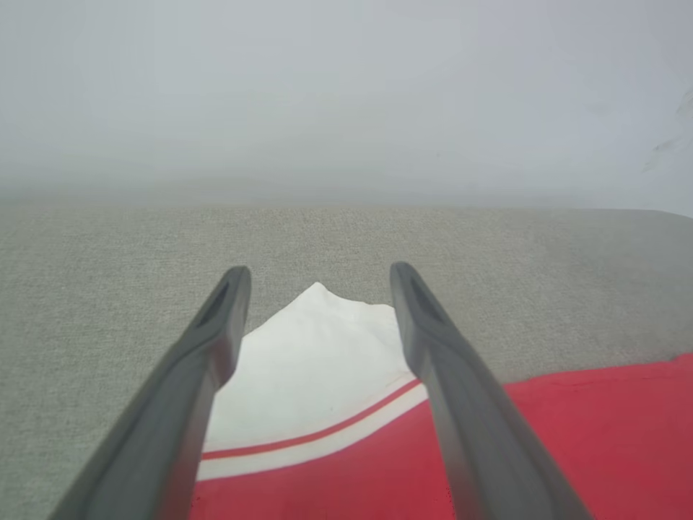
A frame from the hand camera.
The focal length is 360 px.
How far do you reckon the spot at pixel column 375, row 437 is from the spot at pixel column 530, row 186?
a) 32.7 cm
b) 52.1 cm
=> b
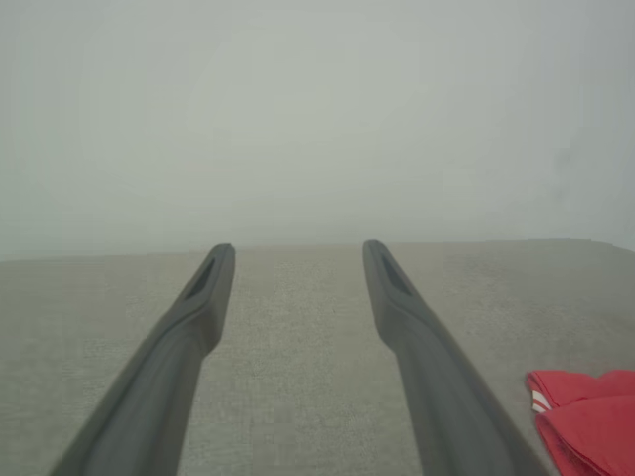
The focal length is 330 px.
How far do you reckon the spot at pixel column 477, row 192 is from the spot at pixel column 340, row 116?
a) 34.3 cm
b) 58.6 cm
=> a
